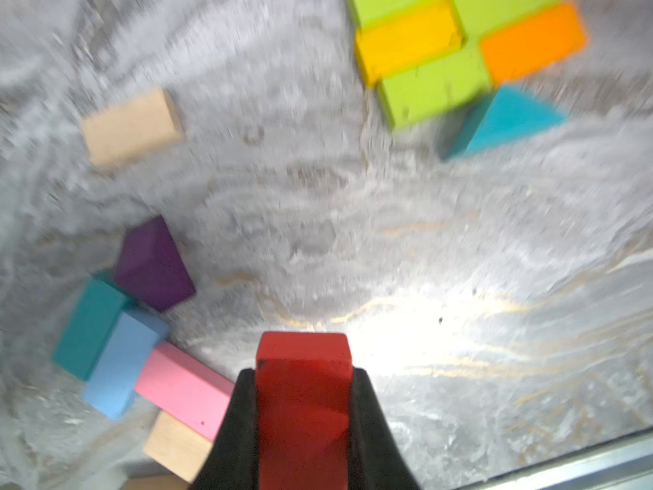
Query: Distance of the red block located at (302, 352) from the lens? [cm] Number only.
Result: 8.5
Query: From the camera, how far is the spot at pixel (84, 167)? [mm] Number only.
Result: 180
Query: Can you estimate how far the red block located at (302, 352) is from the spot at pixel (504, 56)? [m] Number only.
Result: 0.197
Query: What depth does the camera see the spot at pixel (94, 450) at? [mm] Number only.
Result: 189
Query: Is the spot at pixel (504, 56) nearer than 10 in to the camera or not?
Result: yes
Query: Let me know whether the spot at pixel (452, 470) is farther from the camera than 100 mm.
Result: yes
